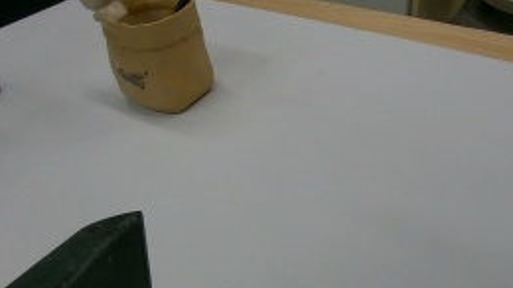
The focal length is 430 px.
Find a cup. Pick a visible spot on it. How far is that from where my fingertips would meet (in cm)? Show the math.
Where the fingertips would meet: pixel (338, 225), depth ≈ 11.2 cm
Cup: pixel (158, 54), depth ≈ 32.4 cm
Ahead = object depth - fingertip depth = 32.4 - 11.2 = 21.2 cm
Right of the fingertips ≈ -12.0 cm
Down from the fingertips ≈ -11.7 cm
Total distance = √(ahead² + right² + down²) = √(21.2² + (-12.0)² + (-11.7)²) = 27.0 cm
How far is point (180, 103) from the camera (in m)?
0.35
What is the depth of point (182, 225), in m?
0.27
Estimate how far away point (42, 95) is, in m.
0.40
